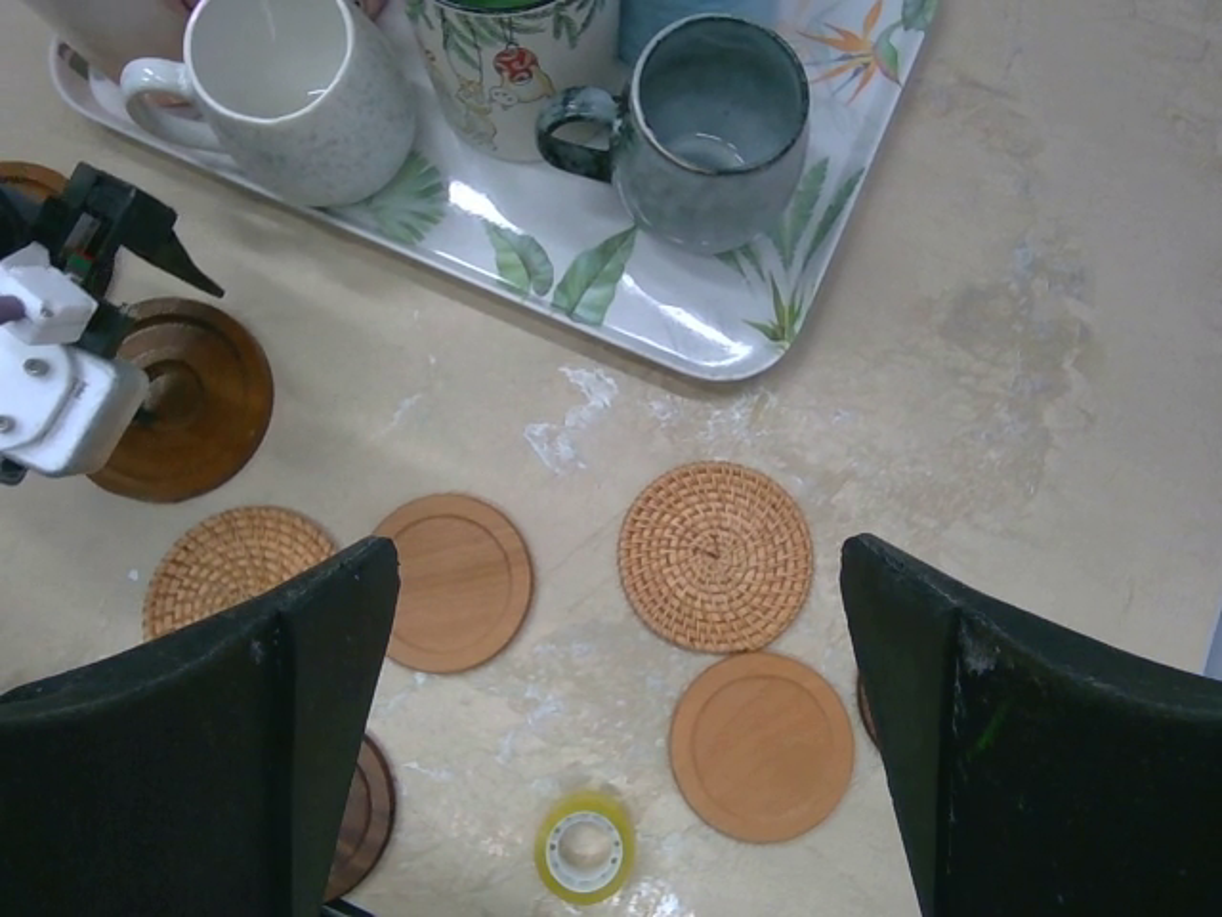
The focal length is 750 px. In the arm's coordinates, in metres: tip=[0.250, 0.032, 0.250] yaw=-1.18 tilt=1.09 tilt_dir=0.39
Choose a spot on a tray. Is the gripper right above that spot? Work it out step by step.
Tray: pixel (541, 237)
Spot straight below the gripper: (622, 590)
Gap right in the picture: about -0.045 m
Gap up in the picture: about 0.190 m
Picture right, in the arm's axes = (cos(yaw), sin(yaw)) = (cos(-1.18), sin(-1.18)) = (0.381, -0.925)
Picture up, in the arm's axes = (-sin(yaw), cos(yaw)) = (0.925, 0.381)
Move = gap right * picture right + gap up * picture up = -0.045 * (0.381, -0.925) + 0.190 * (0.925, 0.381) = (0.159, 0.114) m
Target = tip + move = (0.250, 0.032) + (0.159, 0.114) = (0.409, 0.146) m
Length of the move = sqrt(0.159^2 + 0.114^2) = 0.196 m
Lined up (within 0.02 m)? 0.196 >= 0.02, so no
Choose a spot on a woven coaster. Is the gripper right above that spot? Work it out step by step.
Woven coaster: pixel (715, 543)
Spot straight below the gripper: (622, 590)
Gap right in the picture: about 0.048 m
Gap up in the picture: about 0.024 m
Picture right, in the arm's axes = (cos(yaw), sin(yaw)) = (cos(-1.18), sin(-1.18)) = (0.381, -0.925)
Picture up, in the arm's axes = (-sin(yaw), cos(yaw)) = (0.925, 0.381)
Move = gap right * picture right + gap up * picture up = 0.048 * (0.381, -0.925) + 0.024 * (0.925, 0.381) = (0.040, -0.035) m
Target = tip + move = (0.250, 0.032) + (0.040, -0.035) = (0.290, -0.003) m
Length of the move = sqrt(0.040^2 + (-0.035)^2) = 0.053 m
Lined up (within 0.02 m)? 0.053 >= 0.02, so no
